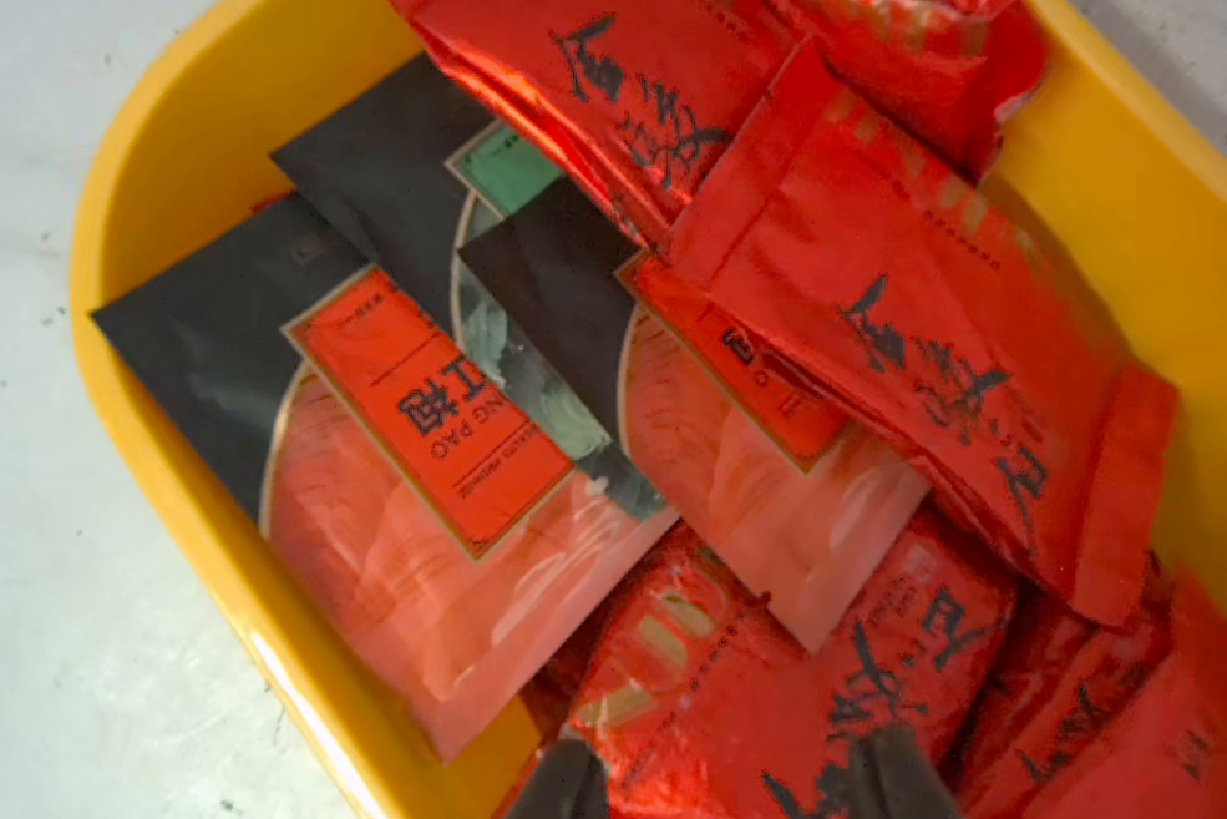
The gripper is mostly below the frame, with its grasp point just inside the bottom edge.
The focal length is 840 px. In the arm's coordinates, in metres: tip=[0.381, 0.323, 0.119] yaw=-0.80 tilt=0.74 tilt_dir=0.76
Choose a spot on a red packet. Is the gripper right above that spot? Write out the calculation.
Red packet: pixel (715, 716)
Going straight down, the gripper lands at: (724, 714)
Error right in the picture ≈ -0.001 m
Error up in the picture ≈ 0.000 m
Picture right, in the arm's axes = (cos(yaw), sin(yaw)) = (cos(-0.80), sin(-0.80)) = (0.697, -0.717)
Picture up, in the arm's axes = (-sin(yaw), cos(yaw)) = (0.717, 0.697)
Move = error right * picture right + error up * picture up = -0.001 * (0.697, -0.717) + 0.000 * (0.717, 0.697) = (-0.001, 0.001) m
Goal = tip + move = (0.381, 0.323) + (-0.001, 0.001) = (0.380, 0.324) m
Length of the move = sqrt((-0.001)^2 + 0.001^2) = 0.001 m
Lined up (within 0.02 m)? 0.001 < 0.02, so yes
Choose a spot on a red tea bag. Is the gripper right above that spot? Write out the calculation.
Red tea bag: pixel (582, 15)
Going straight down, the gripper lands at: (724, 714)
Error right in the picture ≈ -0.026 m
Error up in the picture ≈ 0.108 m
Picture right, in the arm's axes = (cos(yaw), sin(yaw)) = (cos(-0.80), sin(-0.80)) = (0.697, -0.717)
Picture up, in the arm's axes = (-sin(yaw), cos(yaw)) = (0.717, 0.697)
Move = error right * picture right + error up * picture up = -0.026 * (0.697, -0.717) + 0.108 * (0.717, 0.697) = (0.059, 0.094) m
Goal = tip + move = (0.381, 0.323) + (0.059, 0.094) = (0.440, 0.417) m
Length of the move = sqrt(0.059^2 + 0.094^2) = 0.111 m
Lined up (within 0.02 m)? 0.111 >= 0.02, so no
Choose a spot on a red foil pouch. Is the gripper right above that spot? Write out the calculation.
Red foil pouch: pixel (914, 10)
Going straight down, the gripper lands at: (724, 714)
Error right in the picture ≈ 0.031 m
Error up in the picture ≈ 0.108 m
Picture right, in the arm's axes = (cos(yaw), sin(yaw)) = (cos(-0.80), sin(-0.80)) = (0.697, -0.717)
Picture up, in the arm's axes = (-sin(yaw), cos(yaw)) = (0.717, 0.697)
Move = error right * picture right + error up * picture up = 0.031 * (0.697, -0.717) + 0.108 * (0.717, 0.697) = (0.099, 0.053) m
Goal = tip + move = (0.381, 0.323) + (0.099, 0.053) = (0.480, 0.376) m
Length of the move = sqrt(0.099^2 + 0.053^2) = 0.112 m
Lined up (within 0.02 m)? 0.112 >= 0.02, so no
